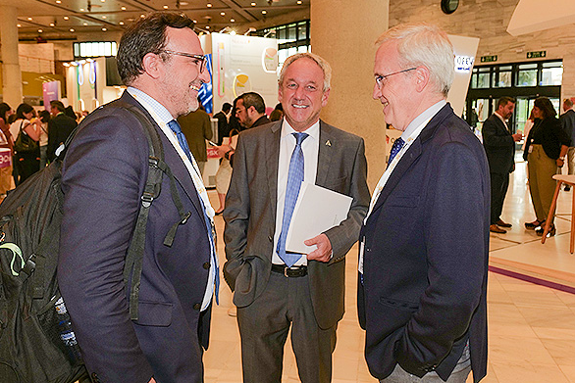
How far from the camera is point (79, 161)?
1.29 metres

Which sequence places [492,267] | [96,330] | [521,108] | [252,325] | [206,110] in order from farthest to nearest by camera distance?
[521,108]
[206,110]
[492,267]
[252,325]
[96,330]

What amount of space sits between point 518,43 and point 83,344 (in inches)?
751

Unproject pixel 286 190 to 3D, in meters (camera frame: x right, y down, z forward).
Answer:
(-0.01, 0.00, 2.47)

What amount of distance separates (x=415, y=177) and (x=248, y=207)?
1.11 m

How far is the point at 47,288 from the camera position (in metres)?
1.37

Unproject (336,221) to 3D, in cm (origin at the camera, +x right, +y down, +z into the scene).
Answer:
(22, 14, 245)

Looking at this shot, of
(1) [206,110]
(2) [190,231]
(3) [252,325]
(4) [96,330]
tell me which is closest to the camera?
(4) [96,330]

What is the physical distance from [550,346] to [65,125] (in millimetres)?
8544

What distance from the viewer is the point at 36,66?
2702cm

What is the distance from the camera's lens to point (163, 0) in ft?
66.3

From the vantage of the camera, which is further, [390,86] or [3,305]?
[390,86]

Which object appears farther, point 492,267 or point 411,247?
point 492,267

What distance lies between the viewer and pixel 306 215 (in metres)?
2.27

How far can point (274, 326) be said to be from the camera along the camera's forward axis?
2.44 meters

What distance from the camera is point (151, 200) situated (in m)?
1.37

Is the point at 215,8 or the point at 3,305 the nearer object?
the point at 3,305

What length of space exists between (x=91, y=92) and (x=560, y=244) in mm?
16979

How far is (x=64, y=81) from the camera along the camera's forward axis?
1148 inches

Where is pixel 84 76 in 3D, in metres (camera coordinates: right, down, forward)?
(-7.54, -4.27, 19.67)

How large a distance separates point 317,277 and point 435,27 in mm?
1217

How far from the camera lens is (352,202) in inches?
101

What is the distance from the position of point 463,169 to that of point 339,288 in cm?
123
